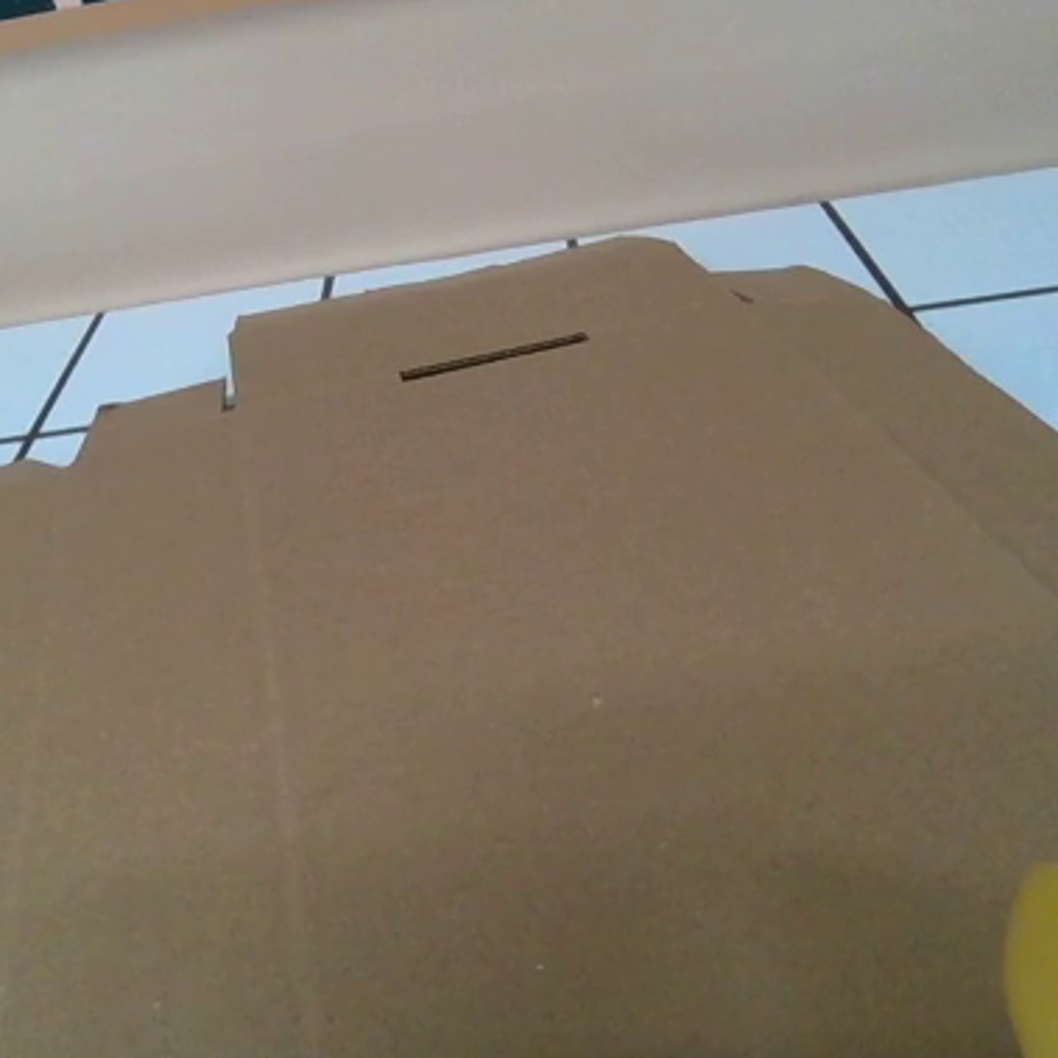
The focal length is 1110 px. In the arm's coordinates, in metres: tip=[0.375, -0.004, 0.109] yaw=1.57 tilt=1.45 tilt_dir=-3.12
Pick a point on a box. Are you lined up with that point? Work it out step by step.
Box: at (520, 741)
Where the gripper would land if lowered straight down: below the image
Error right in the image ≈ 0.001 m
Error up in the image ≈ 0.105 m
Image right, in the arm's axes = (cos(yaw), sin(yaw)) = (cos(1.57), sin(1.57)) = (0.001, 1.000)
Image up, in the arm's axes = (-sin(yaw), cos(yaw)) = (-1.000, 0.001)
Move = error right × image right + error up × image up = 0.001 × (0.001, 1.000) + 0.105 × (-1.000, 0.001) = (-0.105, 0.001) m
New position = tip + move = (0.375, -0.004) + (-0.105, 0.001) = (0.270, -0.003) m
Distance to move = √((-0.105)² + 0.001²) = 0.105 m
Lined up (within 0.02 m)? 0.105 ≥ 0.02, so no
